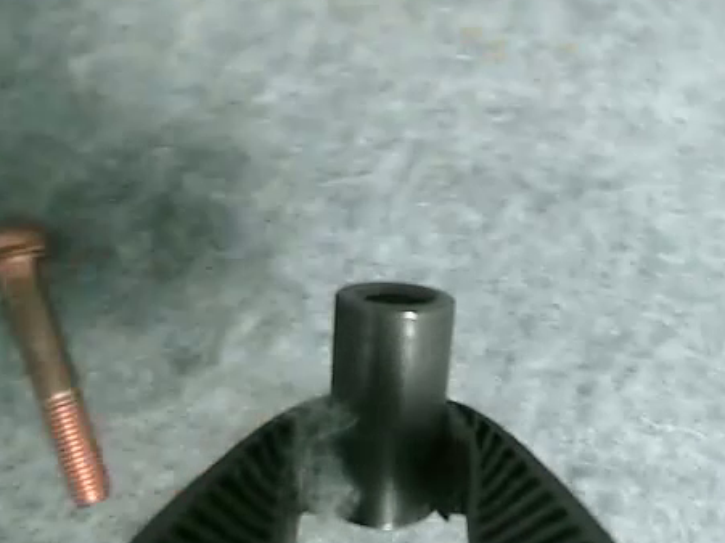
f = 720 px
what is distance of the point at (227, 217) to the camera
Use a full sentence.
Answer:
In this image, the depth of the point at (227, 217) is roughly 20.7 cm.
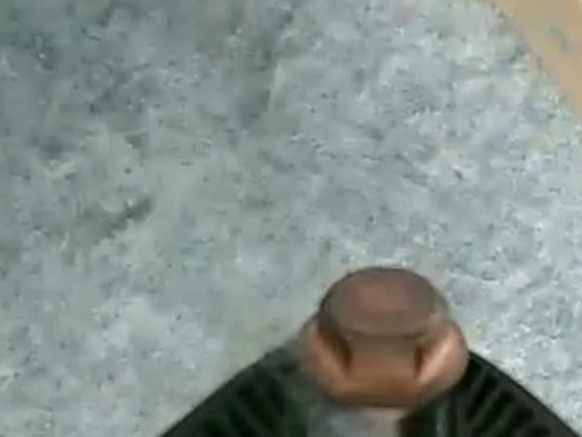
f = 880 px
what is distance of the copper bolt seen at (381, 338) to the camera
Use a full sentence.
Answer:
In this image, the depth of the copper bolt seen at (381, 338) is roughly 10.8 cm.
